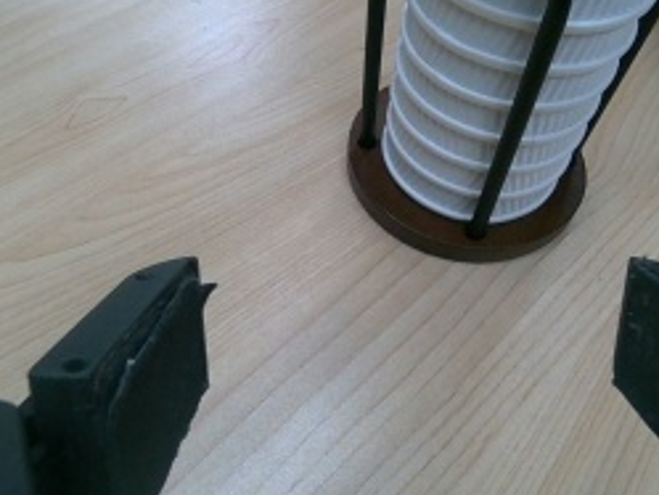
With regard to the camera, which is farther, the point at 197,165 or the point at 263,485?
the point at 197,165

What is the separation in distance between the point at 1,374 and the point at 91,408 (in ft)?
0.542

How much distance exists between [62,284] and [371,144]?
0.455ft

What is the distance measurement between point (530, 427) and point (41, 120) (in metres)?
0.250

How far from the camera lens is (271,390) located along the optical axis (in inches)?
7.98

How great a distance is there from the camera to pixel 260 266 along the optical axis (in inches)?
9.12

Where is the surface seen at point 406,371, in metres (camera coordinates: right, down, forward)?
(0.028, 0.045, 0.208)

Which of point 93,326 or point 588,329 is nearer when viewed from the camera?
point 93,326

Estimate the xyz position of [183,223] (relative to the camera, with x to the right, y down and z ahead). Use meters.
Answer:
(-0.061, -0.010, 0.242)

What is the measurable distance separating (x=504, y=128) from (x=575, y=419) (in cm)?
10.6

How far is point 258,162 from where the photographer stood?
26.3cm

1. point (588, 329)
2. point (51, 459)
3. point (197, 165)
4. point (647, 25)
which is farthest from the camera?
point (197, 165)

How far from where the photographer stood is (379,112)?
10.32 inches

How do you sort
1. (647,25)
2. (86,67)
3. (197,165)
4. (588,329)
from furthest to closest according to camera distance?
(86,67)
(197,165)
(588,329)
(647,25)

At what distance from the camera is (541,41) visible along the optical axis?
155 mm

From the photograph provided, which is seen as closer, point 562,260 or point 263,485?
point 263,485

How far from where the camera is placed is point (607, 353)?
215 millimetres

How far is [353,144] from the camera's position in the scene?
0.843 feet

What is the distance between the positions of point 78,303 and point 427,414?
136 mm

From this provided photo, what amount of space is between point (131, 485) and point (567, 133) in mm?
185

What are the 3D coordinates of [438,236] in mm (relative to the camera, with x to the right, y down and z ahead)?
(44, -4, 231)

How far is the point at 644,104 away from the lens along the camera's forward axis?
29.9cm

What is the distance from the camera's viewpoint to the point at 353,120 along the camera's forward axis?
0.282 metres
